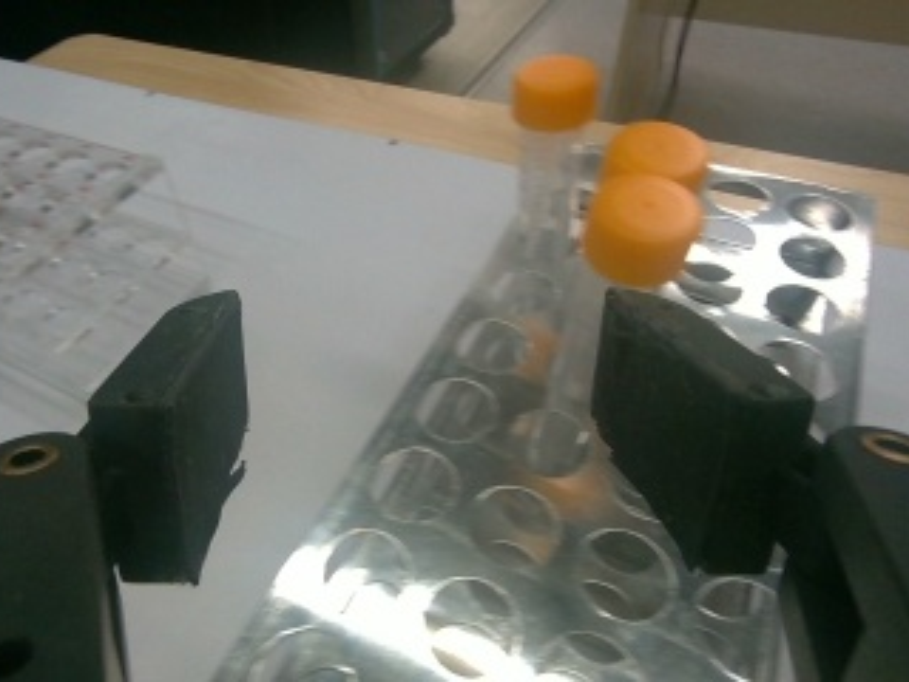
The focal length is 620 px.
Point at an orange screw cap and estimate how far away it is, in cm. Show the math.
Location: (654, 149)
Opposite edges: (608, 146), (710, 159)
Size in pixels = sqrt((710 - 608)^2 + (159 - 146)^2) = 103 px
Physical size ≈ 2.0 cm
Distance from the camera = focal length * physical size / size in pixels = 620 * 2.0 / 103 = 12.0 cm
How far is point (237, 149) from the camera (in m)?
0.387
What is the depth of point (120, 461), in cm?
7.2
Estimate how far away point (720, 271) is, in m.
0.179
